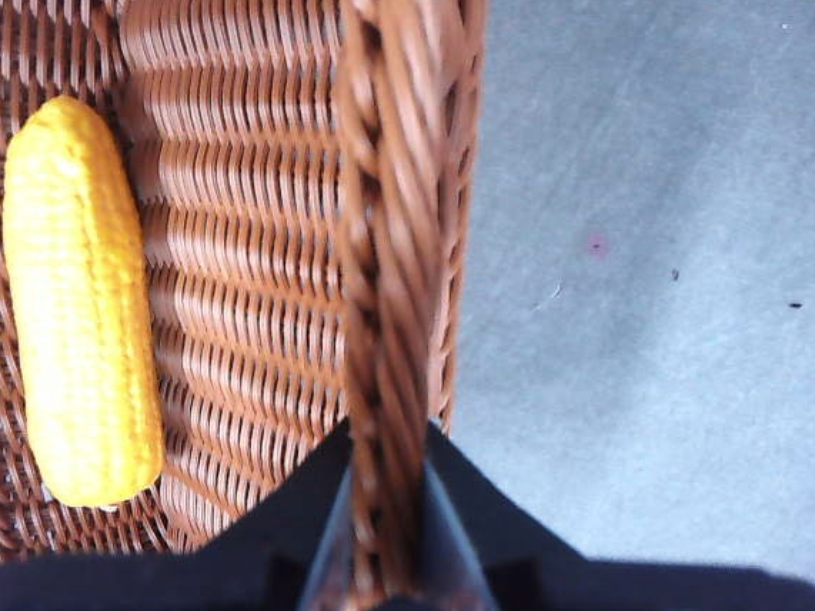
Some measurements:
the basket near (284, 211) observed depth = 18.9 cm.
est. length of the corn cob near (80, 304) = 14.1 cm.
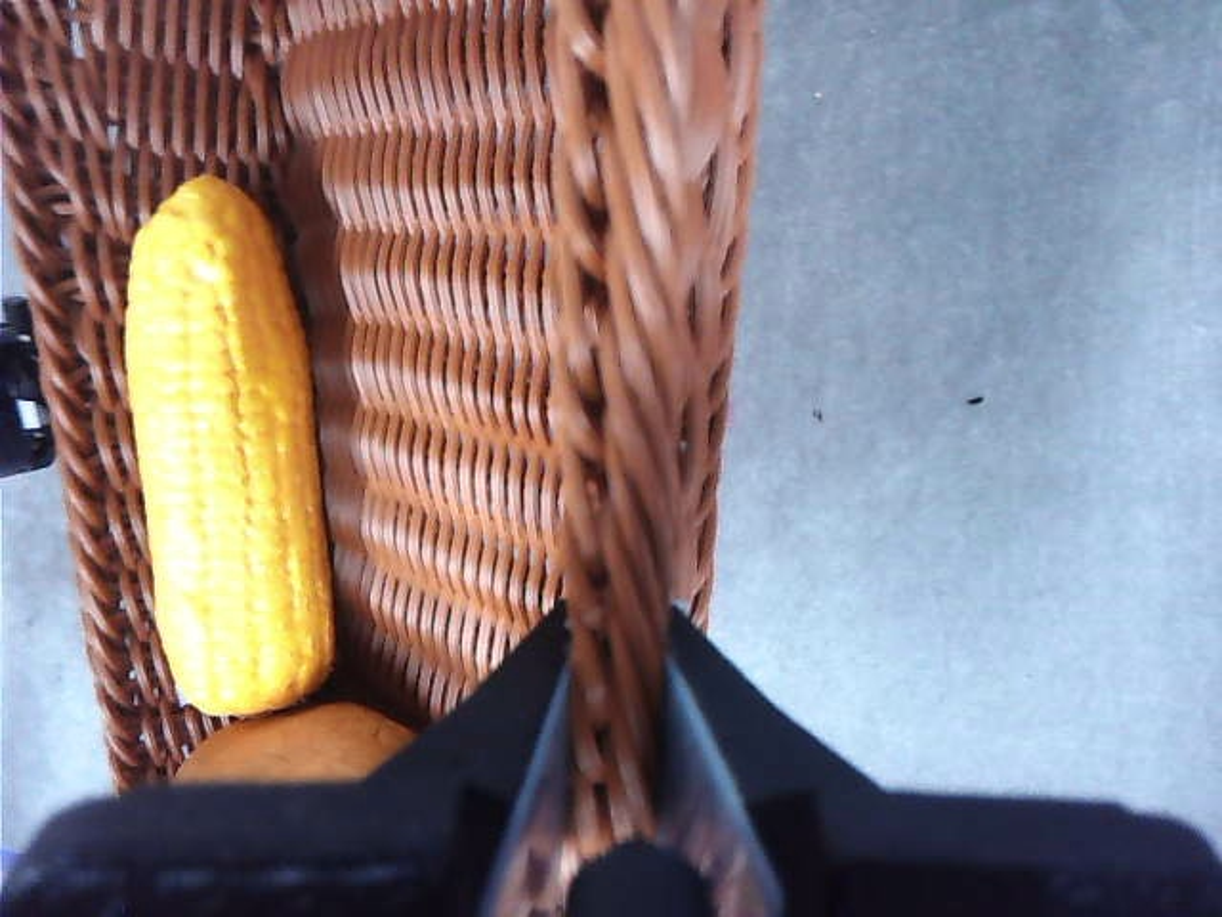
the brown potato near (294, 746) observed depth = 21.5 cm.
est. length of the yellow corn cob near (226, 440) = 13.5 cm.
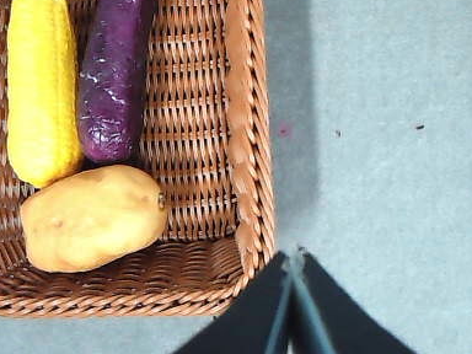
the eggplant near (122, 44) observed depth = 32.8 cm.
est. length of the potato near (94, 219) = 8.5 cm.
